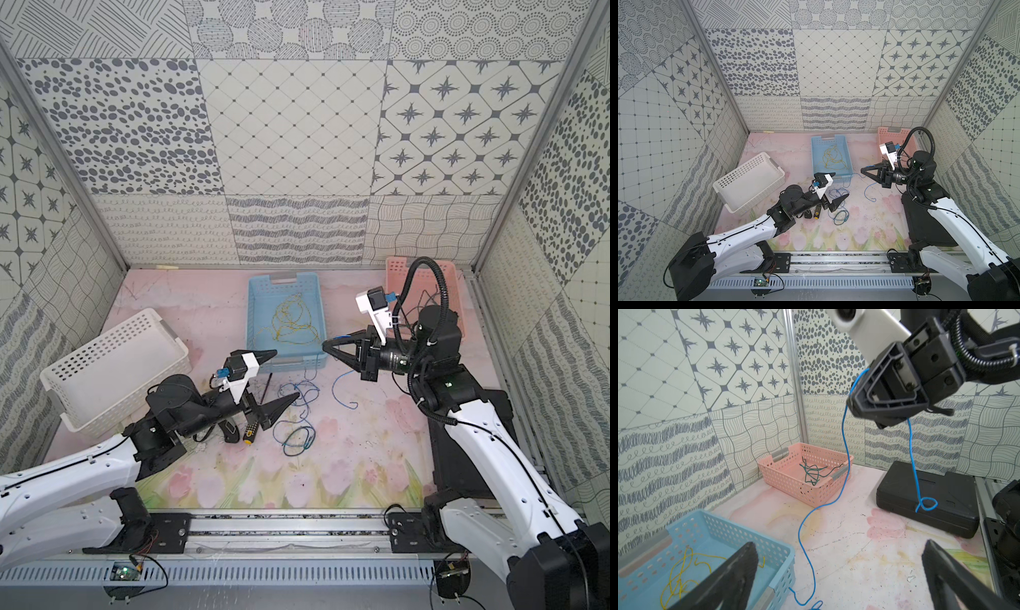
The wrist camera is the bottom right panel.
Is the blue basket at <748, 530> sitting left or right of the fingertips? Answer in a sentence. To grasp the blue basket at <748, 530>, the jaws have to slide left.
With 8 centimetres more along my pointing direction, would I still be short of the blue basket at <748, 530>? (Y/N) Y.
